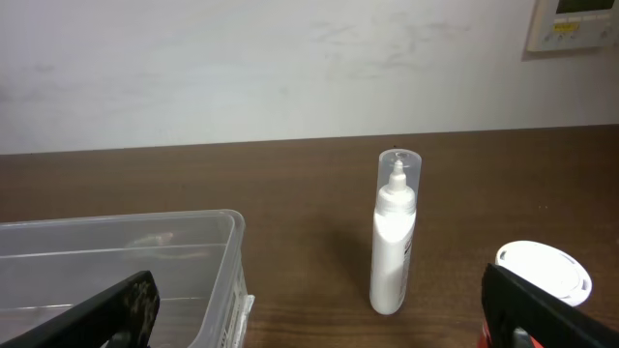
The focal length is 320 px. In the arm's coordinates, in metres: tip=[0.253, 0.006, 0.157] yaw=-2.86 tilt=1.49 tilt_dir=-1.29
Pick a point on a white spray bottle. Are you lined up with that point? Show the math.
White spray bottle: pixel (396, 240)
Spot straight below the gripper: below the image
Error right in the image ≈ 0.058 m
Error up in the image ≈ 0.106 m
Image right, in the arm's axes = (cos(yaw), sin(yaw)) = (cos(-2.86), sin(-2.86)) = (-0.961, -0.278)
Image up, in the arm's axes = (-sin(yaw), cos(yaw)) = (0.278, -0.961)
Move = error right · image right + error up · image up = 0.058 · (-0.961, -0.278) + 0.106 · (0.278, -0.961) = (-0.026, -0.118) m
New position = tip + move = (0.253, 0.006) + (-0.026, -0.118) = (0.227, -0.112) m
Length of the move = √((-0.026)² + (-0.118)²) = 0.121 m
Lined up (within 0.02 m)? 0.121 ≥ 0.02, so no
